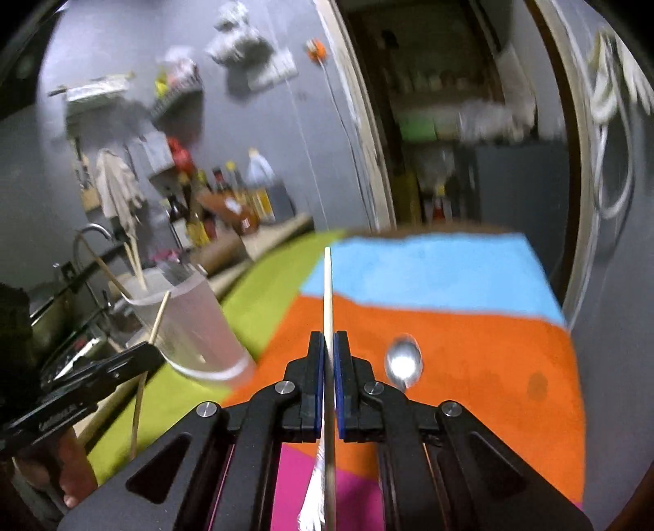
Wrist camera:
(1) Let me know the depth of the spot at (500, 412). [centimetres] Just the number.
Solution: 14.0
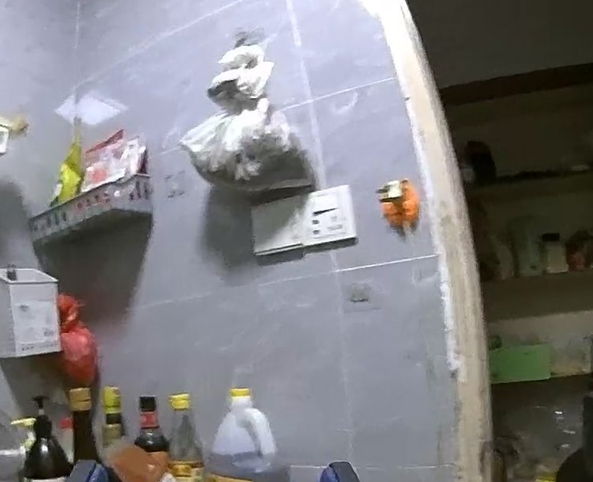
(2) Let me know the depth of the spot at (291, 10). [centimetres] Just the number.
Solution: 88.3
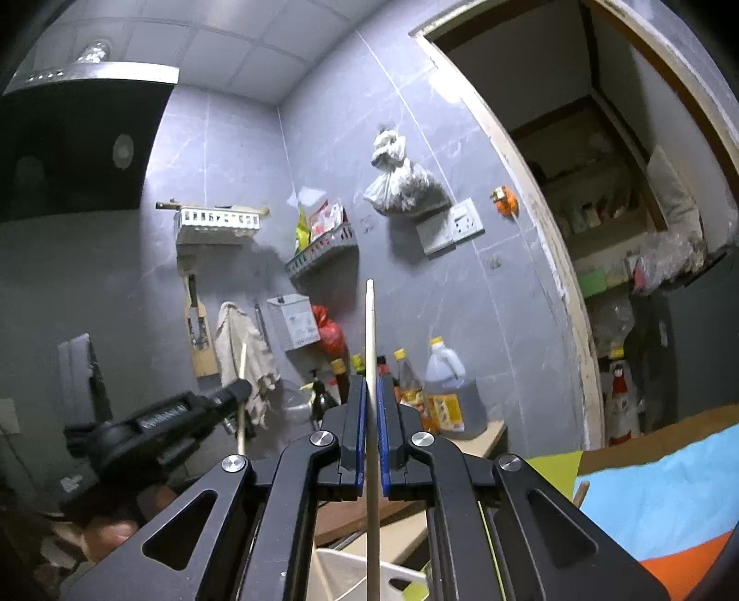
(3) Let me know the depth of the spot at (516, 251). [centimetres] Just the number.
Solution: 57.1
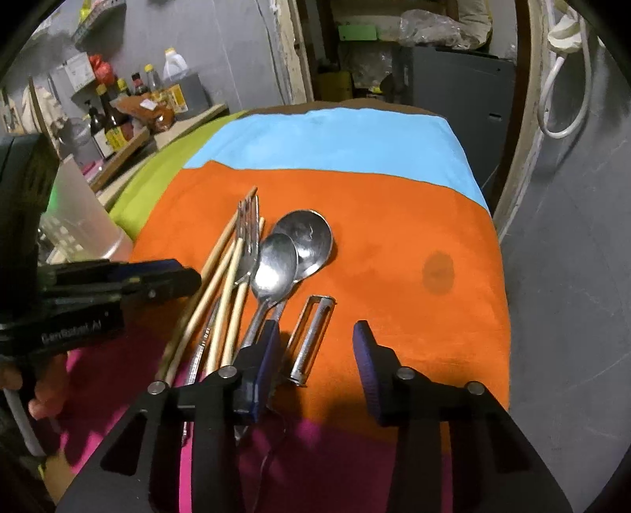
(4) Let me know the depth of the spot at (307, 392). [centimetres] Just the number.
Solution: 10.9
